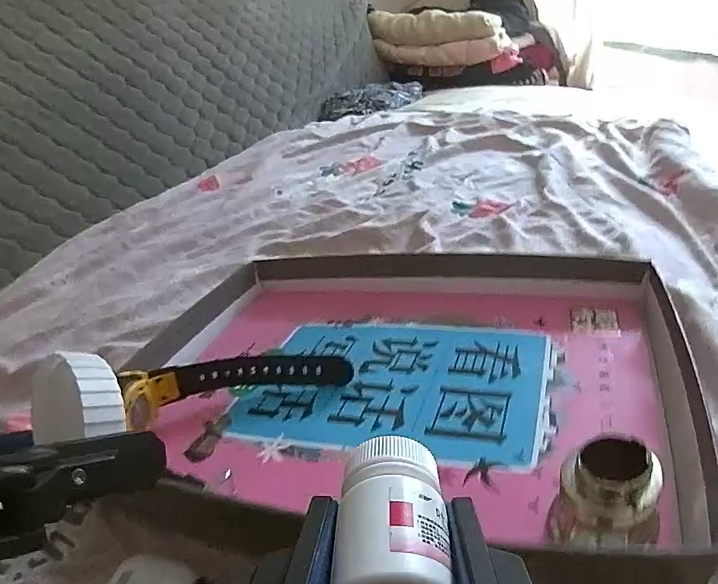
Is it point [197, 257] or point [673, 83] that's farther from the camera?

point [673, 83]

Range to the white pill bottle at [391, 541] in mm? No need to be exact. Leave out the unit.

88

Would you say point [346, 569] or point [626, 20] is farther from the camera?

point [626, 20]

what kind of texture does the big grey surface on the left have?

a quilted, padded texture

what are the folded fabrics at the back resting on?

the bed

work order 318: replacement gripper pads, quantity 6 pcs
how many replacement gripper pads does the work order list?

it lists 6 pcs.

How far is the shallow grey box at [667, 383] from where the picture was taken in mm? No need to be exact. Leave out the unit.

208

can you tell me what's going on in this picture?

a gripper is holding a white bottle in front of a shallow box with a pink and blue bottom, which sits on a rumpled bed along with a black-strapped watch and a shiny gold-coloured container.

